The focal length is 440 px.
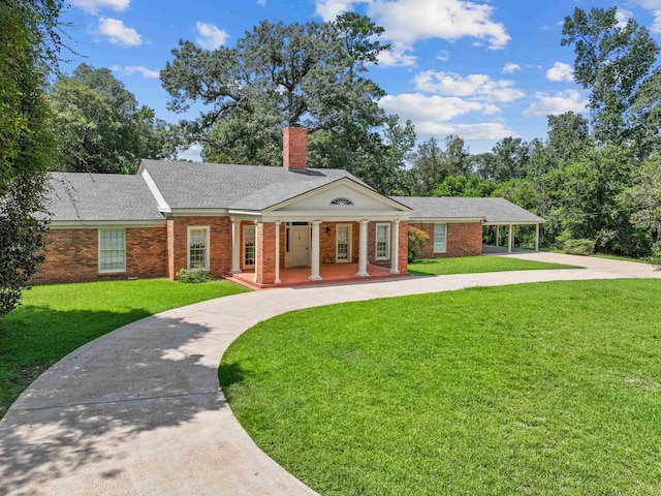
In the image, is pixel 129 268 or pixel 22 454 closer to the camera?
pixel 22 454

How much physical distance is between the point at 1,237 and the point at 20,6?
13.2ft

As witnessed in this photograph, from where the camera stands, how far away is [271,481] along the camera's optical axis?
4.36m

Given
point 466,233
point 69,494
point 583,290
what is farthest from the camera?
point 466,233

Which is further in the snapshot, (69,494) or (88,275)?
(88,275)

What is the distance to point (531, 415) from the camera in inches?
234

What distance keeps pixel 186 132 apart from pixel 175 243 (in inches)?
761

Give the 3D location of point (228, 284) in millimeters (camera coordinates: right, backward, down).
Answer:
(-3704, -16078, 1335)

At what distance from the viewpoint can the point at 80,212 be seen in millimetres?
16422

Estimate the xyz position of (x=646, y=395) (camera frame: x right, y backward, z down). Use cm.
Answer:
(484, -677, 226)

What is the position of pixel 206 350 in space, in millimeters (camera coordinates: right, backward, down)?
(-2400, -8516, 1981)

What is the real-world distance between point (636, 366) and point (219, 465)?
7.57m

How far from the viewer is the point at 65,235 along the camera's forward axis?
15.9 m

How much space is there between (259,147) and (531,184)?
73.8ft

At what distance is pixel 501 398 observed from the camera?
6492mm

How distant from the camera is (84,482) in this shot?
4.30 metres

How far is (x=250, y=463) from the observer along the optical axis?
4668 millimetres

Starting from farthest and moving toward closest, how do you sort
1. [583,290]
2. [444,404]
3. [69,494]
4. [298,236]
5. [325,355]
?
[298,236] → [583,290] → [325,355] → [444,404] → [69,494]

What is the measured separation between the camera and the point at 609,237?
95.8 ft

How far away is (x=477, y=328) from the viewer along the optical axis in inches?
404

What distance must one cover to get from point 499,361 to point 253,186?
14895 millimetres

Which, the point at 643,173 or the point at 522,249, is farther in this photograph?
the point at 522,249

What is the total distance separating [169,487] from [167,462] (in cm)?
45
